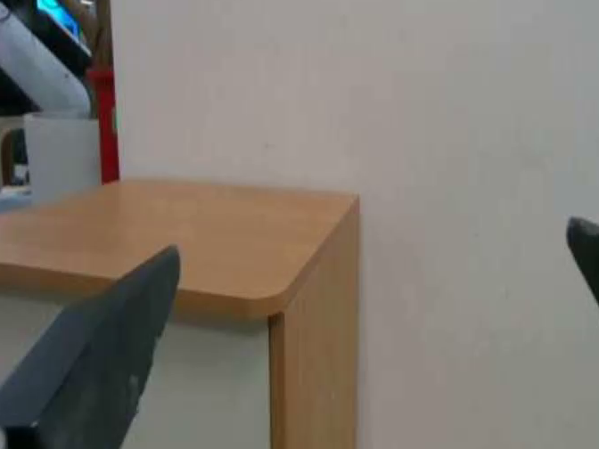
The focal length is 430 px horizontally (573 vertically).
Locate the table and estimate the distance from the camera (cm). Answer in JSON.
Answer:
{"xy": [179, 229], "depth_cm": 49.4}

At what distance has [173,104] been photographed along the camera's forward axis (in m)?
0.71

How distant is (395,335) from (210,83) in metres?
0.41

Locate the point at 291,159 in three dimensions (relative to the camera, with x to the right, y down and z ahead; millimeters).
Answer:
(-10, -76, 665)

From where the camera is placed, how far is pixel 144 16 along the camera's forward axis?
0.70 meters

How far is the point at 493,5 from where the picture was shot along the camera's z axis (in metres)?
0.53

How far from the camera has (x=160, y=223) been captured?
51.6cm

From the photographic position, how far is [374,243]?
0.65 m

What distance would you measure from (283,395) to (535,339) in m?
0.43

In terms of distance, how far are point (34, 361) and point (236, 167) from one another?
0.63m

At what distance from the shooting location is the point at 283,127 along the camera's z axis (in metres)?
0.66

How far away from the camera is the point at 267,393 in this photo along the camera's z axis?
14.42 inches

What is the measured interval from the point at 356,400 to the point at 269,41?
0.44 meters

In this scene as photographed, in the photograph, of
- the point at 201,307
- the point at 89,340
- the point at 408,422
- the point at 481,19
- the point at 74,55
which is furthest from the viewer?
the point at 74,55

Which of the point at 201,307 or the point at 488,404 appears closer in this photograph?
the point at 201,307

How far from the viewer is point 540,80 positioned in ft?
1.75

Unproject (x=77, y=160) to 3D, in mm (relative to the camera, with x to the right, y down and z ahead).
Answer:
(-539, -118, 1096)

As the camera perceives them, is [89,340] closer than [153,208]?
Yes
